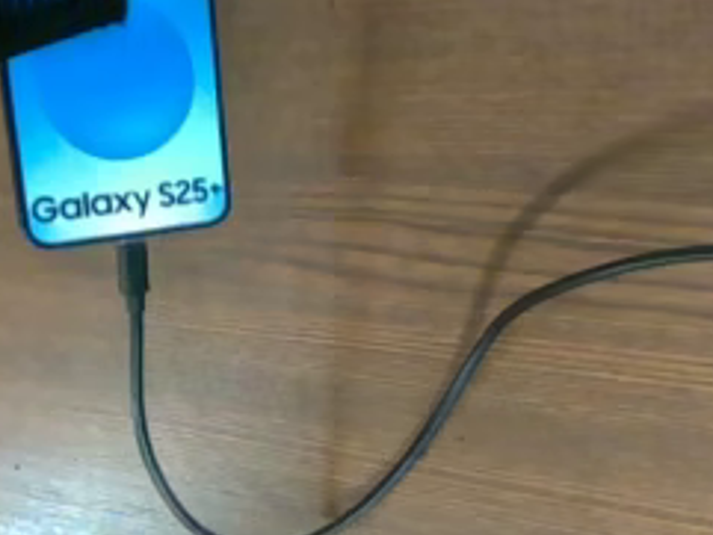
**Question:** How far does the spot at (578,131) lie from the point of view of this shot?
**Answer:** Approx. 0.335 m.

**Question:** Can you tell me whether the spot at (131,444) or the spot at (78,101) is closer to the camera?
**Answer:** The spot at (78,101).

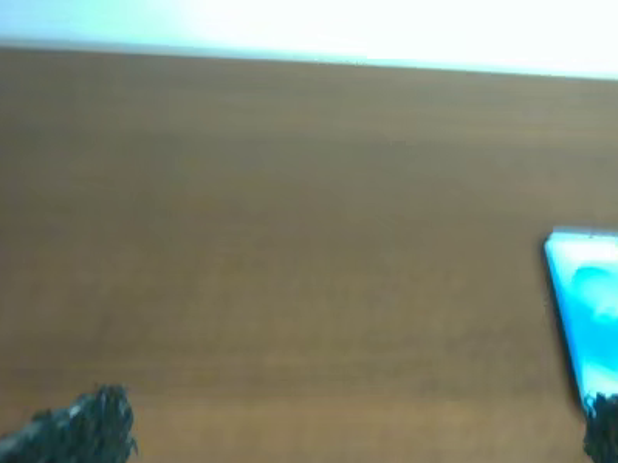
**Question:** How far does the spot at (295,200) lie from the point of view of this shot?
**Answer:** Approx. 0.446 m.

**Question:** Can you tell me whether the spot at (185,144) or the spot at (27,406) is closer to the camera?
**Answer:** The spot at (27,406).

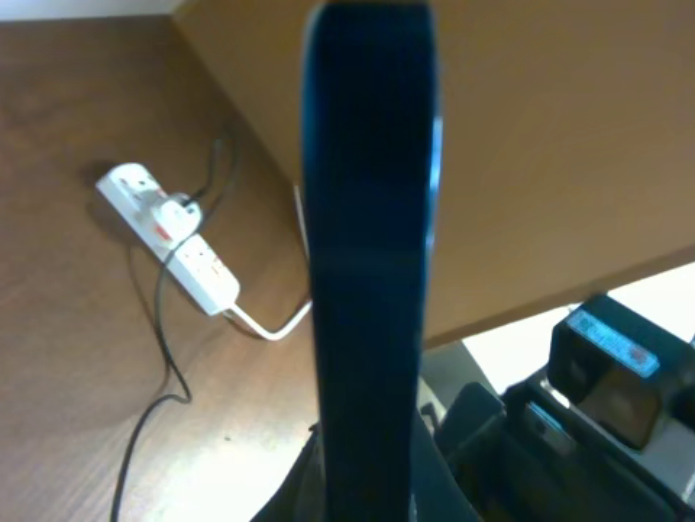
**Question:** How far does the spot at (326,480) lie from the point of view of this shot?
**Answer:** Approx. 0.063 m.

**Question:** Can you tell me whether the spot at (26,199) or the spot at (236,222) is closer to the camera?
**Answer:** The spot at (26,199).

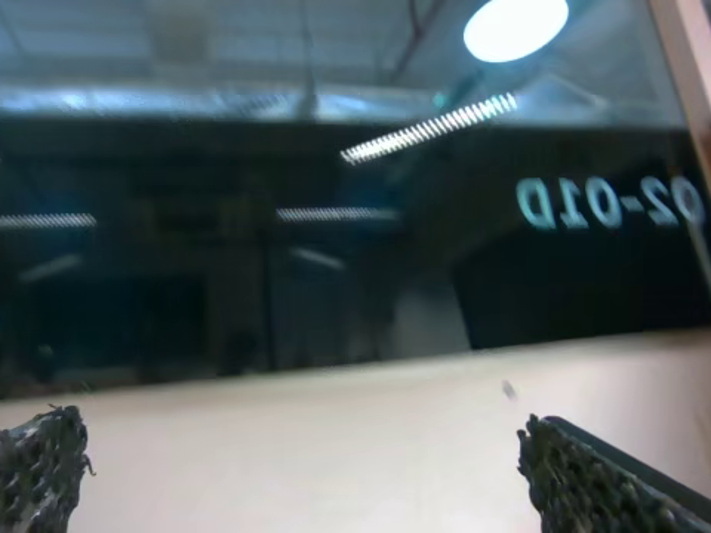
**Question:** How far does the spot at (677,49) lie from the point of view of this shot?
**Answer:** Approx. 1.139 m.

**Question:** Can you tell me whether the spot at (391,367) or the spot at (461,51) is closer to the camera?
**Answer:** The spot at (391,367).

